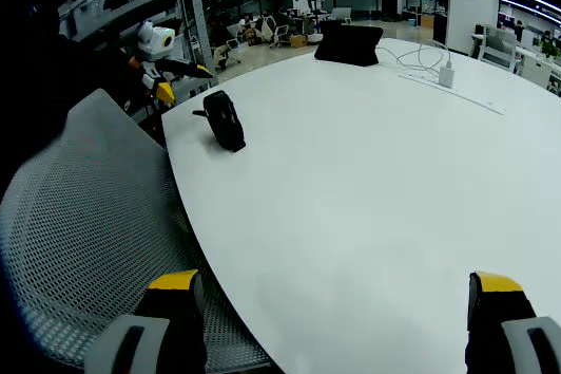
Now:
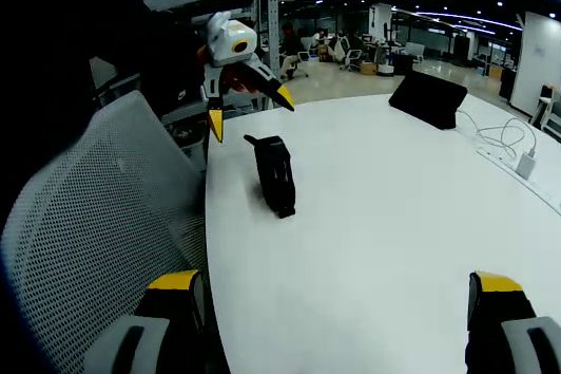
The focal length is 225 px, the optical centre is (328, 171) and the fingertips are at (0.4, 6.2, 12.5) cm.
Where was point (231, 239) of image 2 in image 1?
[195, 179]
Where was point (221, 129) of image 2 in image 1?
[172, 96]
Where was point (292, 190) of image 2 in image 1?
[240, 128]
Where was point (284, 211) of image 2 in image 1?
[236, 146]
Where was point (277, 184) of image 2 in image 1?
[227, 126]
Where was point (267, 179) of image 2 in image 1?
[217, 122]
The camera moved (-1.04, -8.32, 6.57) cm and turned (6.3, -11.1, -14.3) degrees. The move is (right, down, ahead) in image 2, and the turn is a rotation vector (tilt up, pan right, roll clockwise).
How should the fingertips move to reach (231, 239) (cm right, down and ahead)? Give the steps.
Match in image 1: (195, 179)
Lens distortion: too large to triangulate
Estimated depth ≈ 26.5 cm
Right of the camera ≈ -12.7 cm
Down from the camera ≈ 8.9 cm
Offset = (right, down, depth) − fingertips = (-12.7, 8.9, 26.5) − (0.4, 6.2, 12.5) = (-13.1, 2.7, 14.0) cm
Is that point where the fingertips would close? no
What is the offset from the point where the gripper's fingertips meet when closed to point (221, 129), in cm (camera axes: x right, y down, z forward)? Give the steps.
Match in image 1: (172, 96)
Lens distortion: too large to triangulate
Estimated depth ≈ 30.2 cm
Right of the camera ≈ -15.8 cm
Down from the camera ≈ -6.2 cm
Offset = (right, down, depth) − fingertips = (-15.8, -6.2, 30.2) − (0.4, 6.2, 12.5) = (-16.2, -12.4, 17.7) cm
Is that point where the fingertips would close? no
